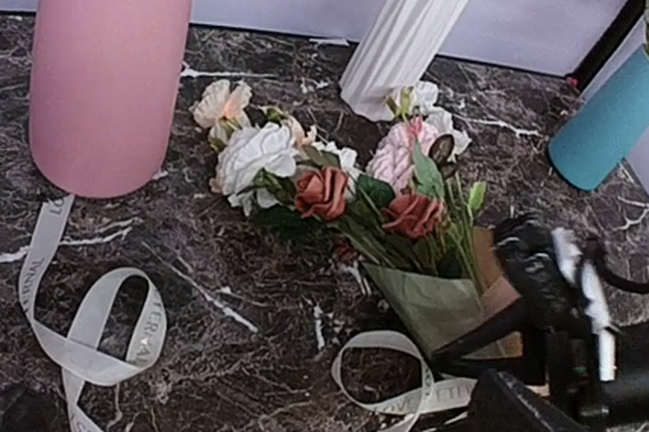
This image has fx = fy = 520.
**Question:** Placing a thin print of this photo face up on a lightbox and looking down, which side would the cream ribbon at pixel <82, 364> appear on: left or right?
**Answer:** left

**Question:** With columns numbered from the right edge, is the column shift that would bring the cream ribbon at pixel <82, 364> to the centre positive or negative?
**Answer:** negative

